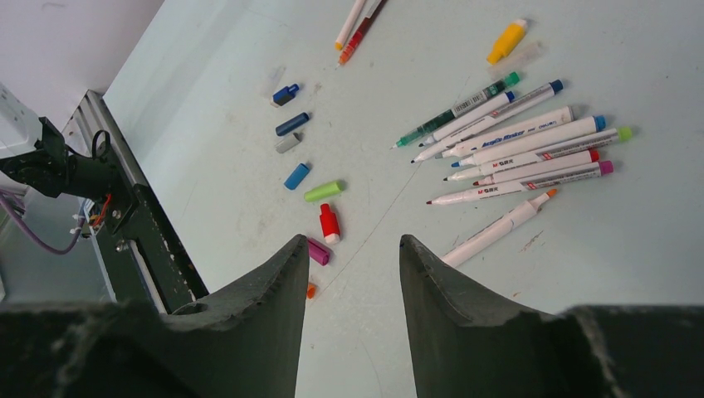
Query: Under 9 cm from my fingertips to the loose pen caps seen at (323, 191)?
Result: No
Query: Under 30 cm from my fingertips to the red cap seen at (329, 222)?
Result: Yes
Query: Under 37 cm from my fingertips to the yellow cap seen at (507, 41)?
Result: Yes
